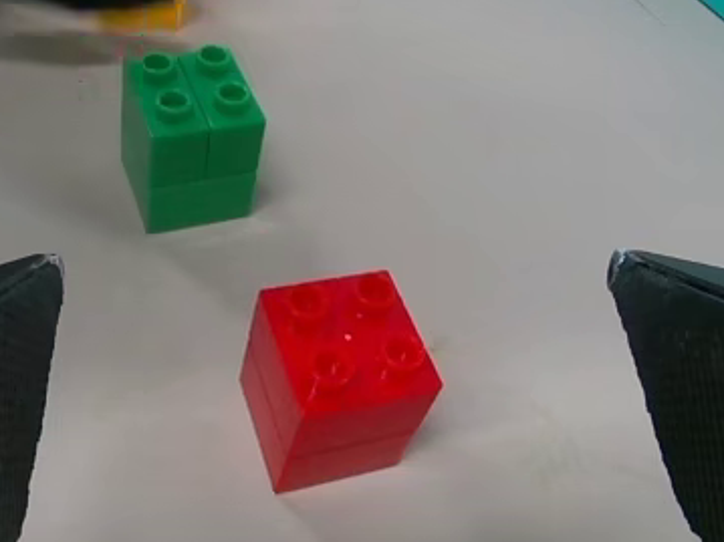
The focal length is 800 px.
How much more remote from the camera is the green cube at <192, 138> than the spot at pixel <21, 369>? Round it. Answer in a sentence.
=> That's about 11 cm.
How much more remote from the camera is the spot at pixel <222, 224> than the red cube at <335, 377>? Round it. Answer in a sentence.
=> That's about 7 cm.
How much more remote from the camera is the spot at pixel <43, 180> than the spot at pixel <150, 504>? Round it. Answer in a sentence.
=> That's about 5 cm.
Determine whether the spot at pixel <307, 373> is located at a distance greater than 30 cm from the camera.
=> no
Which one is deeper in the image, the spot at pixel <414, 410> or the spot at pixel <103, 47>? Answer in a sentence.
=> That's the spot at pixel <103, 47>.
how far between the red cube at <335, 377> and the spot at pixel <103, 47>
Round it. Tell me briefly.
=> About 16 cm apart.
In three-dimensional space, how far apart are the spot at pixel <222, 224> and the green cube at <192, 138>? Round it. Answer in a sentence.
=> It comes to 4 cm.
